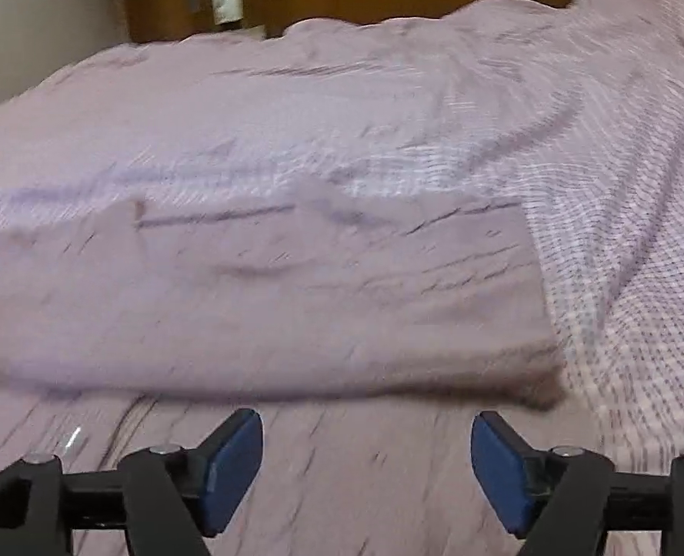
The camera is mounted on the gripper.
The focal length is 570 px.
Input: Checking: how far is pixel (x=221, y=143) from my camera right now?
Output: Pixel (x=221, y=143) sits about 60.9 centimetres away.
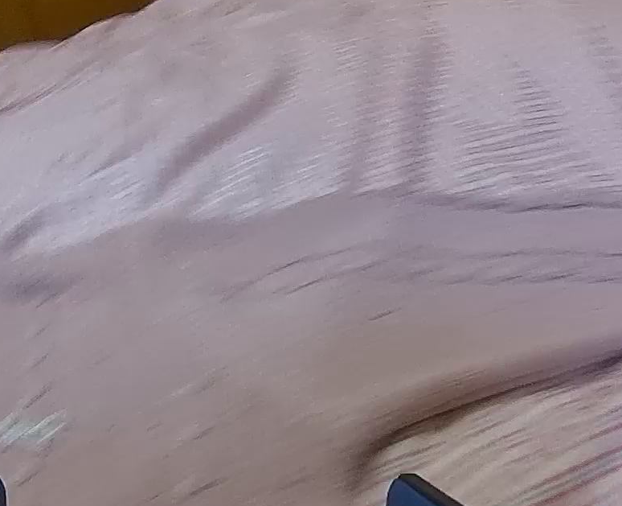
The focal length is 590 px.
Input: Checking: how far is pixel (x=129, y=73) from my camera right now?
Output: Pixel (x=129, y=73) sits about 77.3 centimetres away.
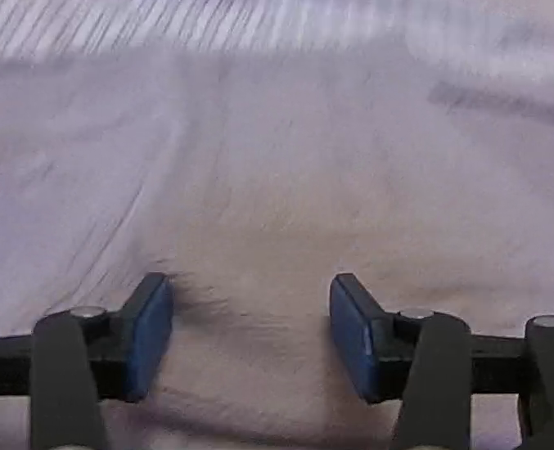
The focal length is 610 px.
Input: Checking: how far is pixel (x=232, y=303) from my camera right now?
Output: Pixel (x=232, y=303) sits about 16.8 centimetres away.
